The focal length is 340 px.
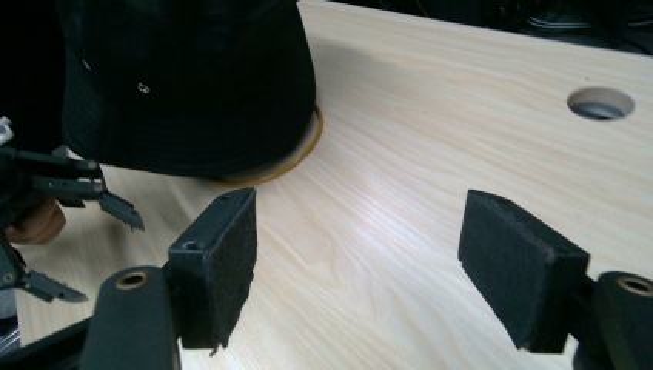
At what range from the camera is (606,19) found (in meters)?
1.301

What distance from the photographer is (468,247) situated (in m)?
0.096

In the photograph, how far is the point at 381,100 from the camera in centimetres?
38.7

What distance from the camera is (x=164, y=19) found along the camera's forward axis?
0.213 metres

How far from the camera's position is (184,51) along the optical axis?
22.9cm

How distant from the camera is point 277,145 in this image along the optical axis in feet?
1.123

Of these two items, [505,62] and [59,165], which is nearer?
[59,165]

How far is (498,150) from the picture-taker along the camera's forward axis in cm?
29.8

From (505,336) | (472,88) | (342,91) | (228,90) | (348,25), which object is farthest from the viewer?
(348,25)

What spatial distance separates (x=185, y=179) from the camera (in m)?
0.397

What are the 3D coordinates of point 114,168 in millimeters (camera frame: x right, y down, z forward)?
(-289, -22, 456)

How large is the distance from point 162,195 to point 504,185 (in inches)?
14.09

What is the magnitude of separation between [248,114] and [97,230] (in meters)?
0.236

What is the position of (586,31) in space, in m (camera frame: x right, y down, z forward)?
(1.097, -0.646, 1.402)

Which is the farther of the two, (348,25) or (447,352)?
(348,25)

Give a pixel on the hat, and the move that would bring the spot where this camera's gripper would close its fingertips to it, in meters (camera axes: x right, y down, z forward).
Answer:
(185, 79), offset (-0.113, -0.085, 0.136)

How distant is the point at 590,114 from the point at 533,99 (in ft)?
0.162

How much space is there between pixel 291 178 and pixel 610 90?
0.313 m
